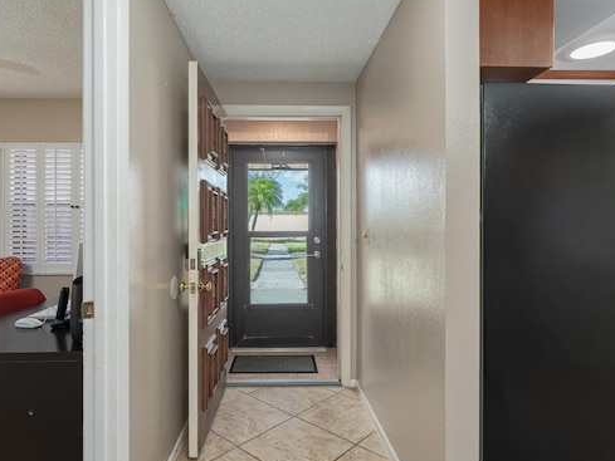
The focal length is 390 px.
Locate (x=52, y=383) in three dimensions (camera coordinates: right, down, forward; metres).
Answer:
(-0.93, 0.56, 1.36)

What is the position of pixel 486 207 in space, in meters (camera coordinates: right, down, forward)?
(0.65, -0.08, 1.46)

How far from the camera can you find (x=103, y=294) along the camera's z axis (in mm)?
1314

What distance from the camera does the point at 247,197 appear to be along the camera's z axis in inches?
155

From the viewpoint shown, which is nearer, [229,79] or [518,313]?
[518,313]

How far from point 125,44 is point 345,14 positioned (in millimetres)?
1169

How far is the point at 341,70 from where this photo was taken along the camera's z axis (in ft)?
9.18

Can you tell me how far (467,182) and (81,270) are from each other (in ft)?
5.71

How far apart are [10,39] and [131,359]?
7.28ft

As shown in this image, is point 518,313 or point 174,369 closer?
point 518,313

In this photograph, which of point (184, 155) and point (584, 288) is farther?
point (184, 155)

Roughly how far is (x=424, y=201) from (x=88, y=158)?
1.29m

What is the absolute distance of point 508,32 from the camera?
1.62m

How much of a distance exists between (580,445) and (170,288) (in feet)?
6.06

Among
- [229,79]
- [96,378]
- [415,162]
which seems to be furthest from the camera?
[229,79]

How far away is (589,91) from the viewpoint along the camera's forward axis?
4.84ft

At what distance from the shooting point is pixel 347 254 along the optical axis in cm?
303

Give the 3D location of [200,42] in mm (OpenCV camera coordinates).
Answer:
(-642, -1126, 2315)

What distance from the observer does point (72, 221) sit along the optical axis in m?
3.48

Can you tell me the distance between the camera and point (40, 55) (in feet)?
8.47

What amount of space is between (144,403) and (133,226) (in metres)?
0.76

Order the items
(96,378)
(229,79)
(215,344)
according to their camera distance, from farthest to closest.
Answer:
(229,79) > (215,344) > (96,378)

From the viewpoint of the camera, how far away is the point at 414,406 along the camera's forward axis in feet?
5.84
